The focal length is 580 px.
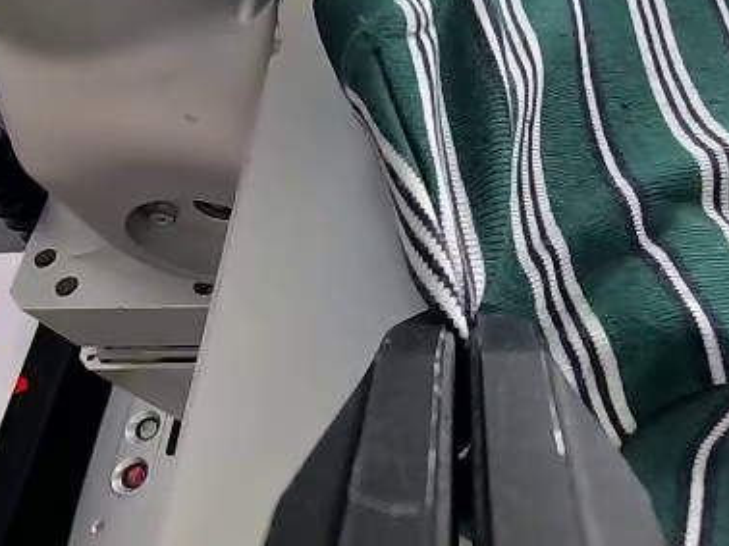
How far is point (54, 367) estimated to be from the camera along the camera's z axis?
2.135ft

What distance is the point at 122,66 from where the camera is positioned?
171 millimetres

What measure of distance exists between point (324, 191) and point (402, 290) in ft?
0.10

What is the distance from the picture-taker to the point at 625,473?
58 mm

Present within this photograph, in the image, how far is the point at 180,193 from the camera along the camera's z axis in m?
0.19

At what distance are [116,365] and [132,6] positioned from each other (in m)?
0.20

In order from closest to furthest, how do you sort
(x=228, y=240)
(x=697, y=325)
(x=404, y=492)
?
(x=404, y=492) < (x=697, y=325) < (x=228, y=240)

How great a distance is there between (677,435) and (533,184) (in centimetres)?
5.3

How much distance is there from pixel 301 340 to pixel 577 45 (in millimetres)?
97

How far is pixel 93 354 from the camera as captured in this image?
30.4 centimetres

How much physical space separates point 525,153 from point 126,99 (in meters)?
0.11

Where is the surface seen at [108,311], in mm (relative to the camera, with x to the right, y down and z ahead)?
(-105, 17, 260)

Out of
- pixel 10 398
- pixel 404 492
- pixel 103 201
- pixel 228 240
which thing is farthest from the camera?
pixel 10 398

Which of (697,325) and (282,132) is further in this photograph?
(282,132)

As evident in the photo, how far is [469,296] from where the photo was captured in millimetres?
96

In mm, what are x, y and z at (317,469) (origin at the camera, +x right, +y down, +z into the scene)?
(-5, 21, 64)

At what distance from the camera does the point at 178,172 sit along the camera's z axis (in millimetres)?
182

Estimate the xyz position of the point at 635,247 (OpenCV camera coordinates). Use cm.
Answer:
(5.2, -0.5, 10.7)

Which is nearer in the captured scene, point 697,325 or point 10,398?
point 697,325

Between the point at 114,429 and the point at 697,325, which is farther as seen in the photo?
the point at 114,429

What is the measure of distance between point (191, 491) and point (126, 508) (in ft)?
2.05

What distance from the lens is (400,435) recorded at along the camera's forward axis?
64 mm

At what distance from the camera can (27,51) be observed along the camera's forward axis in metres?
0.18
